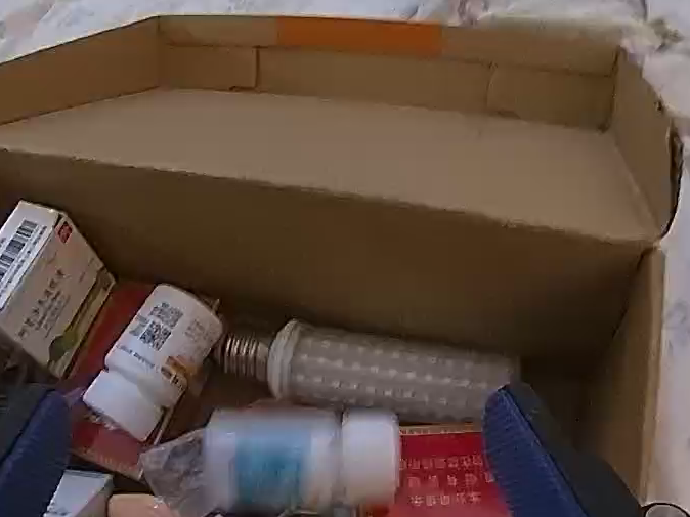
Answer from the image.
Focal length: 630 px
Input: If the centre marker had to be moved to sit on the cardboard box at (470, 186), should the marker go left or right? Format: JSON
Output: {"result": "right"}
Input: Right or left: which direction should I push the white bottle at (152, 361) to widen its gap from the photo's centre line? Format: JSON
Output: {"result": "left"}
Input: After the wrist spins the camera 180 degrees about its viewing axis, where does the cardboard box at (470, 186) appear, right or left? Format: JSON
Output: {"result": "left"}
